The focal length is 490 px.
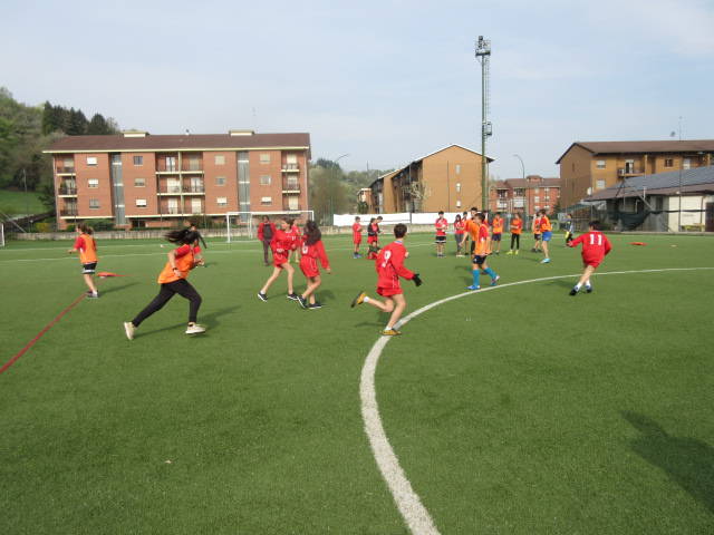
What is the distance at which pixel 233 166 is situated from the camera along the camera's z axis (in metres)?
59.8

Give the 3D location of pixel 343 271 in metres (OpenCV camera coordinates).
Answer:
(-0.48, 0.13, 16.80)

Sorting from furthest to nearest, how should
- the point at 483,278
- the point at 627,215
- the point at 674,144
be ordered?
the point at 674,144, the point at 627,215, the point at 483,278

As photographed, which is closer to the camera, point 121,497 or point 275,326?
point 121,497

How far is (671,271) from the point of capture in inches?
563

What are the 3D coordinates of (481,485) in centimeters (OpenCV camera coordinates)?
(83, 145, 323)

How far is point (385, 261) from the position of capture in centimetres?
725

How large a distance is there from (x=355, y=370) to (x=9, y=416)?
347 cm

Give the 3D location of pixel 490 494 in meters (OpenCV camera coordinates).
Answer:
(0.86, 1.46, 3.13)

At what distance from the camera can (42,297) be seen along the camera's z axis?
480 inches

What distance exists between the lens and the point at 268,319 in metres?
8.92

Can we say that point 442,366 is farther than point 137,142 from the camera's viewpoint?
No

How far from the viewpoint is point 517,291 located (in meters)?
11.3

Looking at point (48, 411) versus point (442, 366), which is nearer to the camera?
point (48, 411)

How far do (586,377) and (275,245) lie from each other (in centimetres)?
740

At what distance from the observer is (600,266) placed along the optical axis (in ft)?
51.9

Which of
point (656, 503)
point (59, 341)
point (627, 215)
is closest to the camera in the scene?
point (656, 503)

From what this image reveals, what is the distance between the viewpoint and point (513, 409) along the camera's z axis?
14.6ft

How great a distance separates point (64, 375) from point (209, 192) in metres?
56.8

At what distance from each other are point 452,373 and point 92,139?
67.7m

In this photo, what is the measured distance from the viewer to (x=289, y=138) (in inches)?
2463

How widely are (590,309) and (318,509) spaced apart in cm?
756

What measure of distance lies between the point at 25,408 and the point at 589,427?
5.28m
